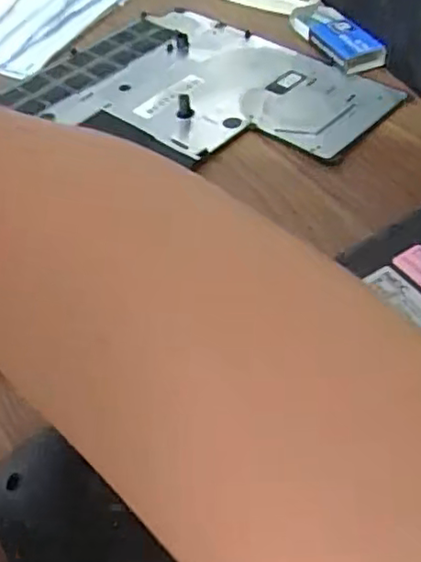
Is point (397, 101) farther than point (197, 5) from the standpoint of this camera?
No

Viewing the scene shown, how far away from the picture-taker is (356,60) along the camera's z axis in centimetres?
40.7

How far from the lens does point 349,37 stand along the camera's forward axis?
1.370 ft

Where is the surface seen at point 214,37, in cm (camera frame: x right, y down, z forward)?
(0.3, -17.7, 45.0)

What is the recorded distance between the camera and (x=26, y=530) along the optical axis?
20.6cm

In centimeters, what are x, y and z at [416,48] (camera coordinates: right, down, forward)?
(14.4, -16.2, 43.1)

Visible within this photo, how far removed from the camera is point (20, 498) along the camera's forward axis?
0.212 meters

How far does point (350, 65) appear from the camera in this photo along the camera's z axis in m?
0.406

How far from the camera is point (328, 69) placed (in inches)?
16.11

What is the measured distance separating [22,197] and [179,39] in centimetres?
32.9

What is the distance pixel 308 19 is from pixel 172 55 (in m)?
0.100

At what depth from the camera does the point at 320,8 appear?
0.443 meters

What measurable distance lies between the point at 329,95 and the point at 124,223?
0.917 feet

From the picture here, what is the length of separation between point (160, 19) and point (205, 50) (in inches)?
2.48

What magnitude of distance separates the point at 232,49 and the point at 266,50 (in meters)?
0.024

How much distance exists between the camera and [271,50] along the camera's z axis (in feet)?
1.413

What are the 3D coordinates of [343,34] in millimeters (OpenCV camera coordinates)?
(89, -166, 417)

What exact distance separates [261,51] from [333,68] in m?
0.054

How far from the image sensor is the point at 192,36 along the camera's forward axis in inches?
17.61
